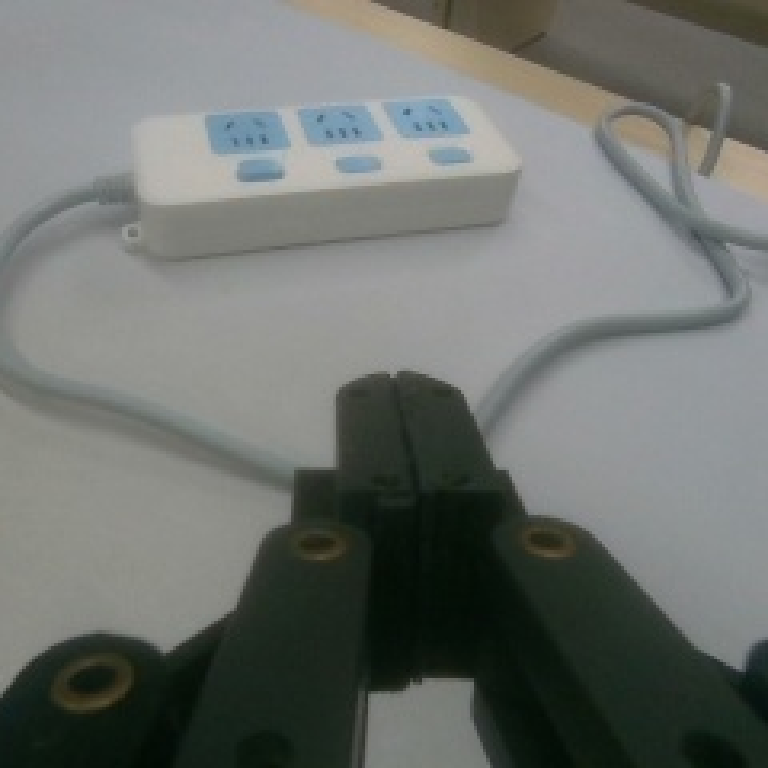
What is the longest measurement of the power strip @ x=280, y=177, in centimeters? About 16.5 centimeters.
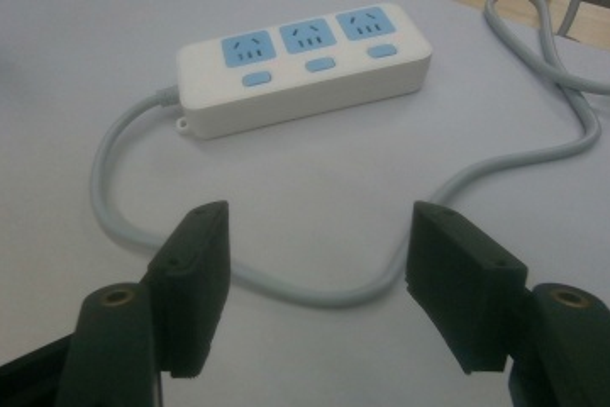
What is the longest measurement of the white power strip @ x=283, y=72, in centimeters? About 16.3 centimeters.
